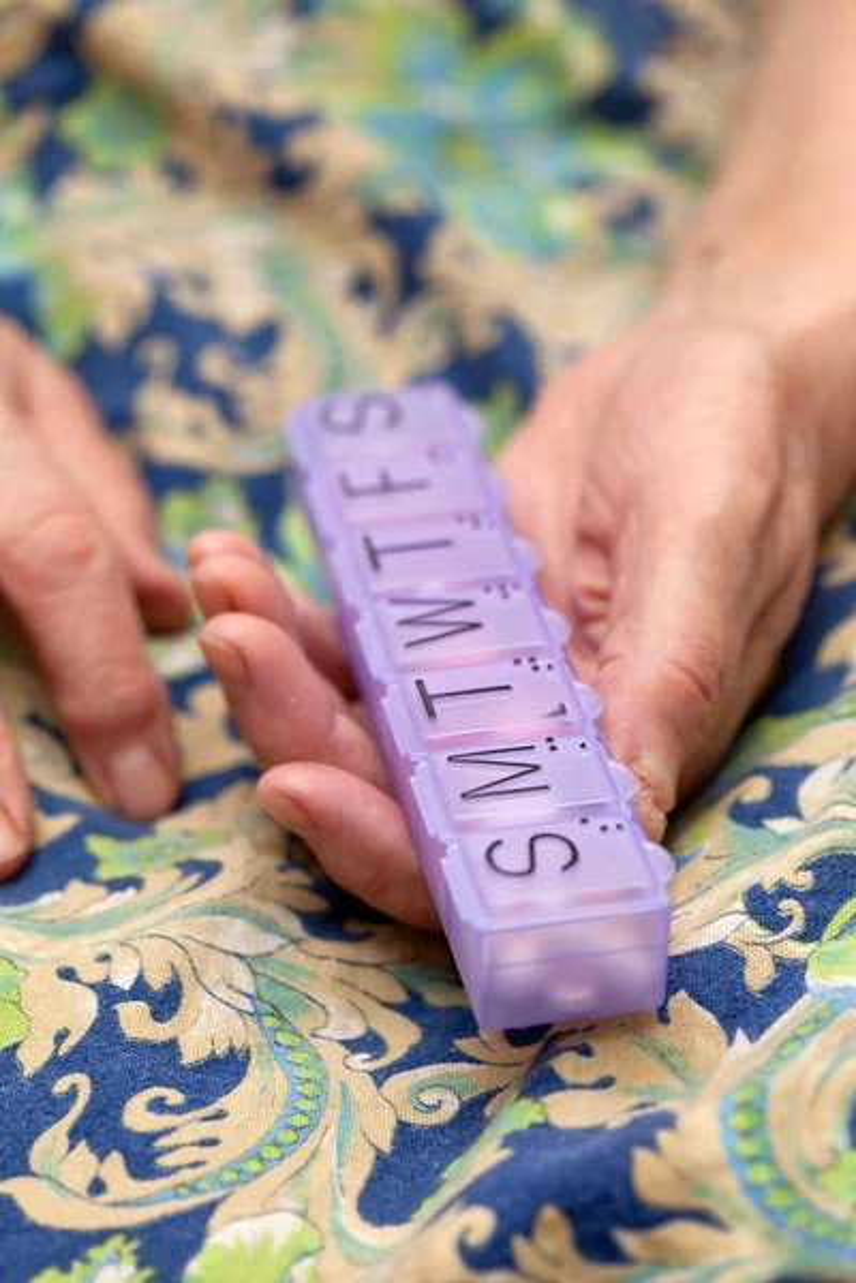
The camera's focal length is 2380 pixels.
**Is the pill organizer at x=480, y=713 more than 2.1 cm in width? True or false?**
True

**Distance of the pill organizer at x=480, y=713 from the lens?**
Looks like 37.5 cm.

